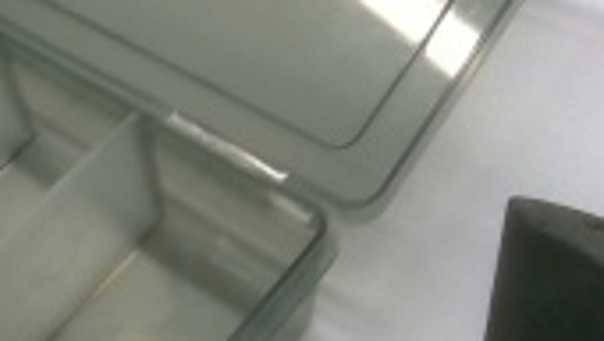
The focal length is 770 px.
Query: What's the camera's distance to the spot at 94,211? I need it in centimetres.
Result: 16.7 centimetres.
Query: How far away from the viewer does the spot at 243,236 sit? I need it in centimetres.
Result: 19.4 centimetres.
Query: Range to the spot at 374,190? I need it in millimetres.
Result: 203 millimetres.
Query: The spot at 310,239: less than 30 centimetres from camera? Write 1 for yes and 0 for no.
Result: 1
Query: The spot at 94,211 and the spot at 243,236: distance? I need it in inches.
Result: 1.6 inches.
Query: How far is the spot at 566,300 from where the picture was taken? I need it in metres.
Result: 0.091 metres.
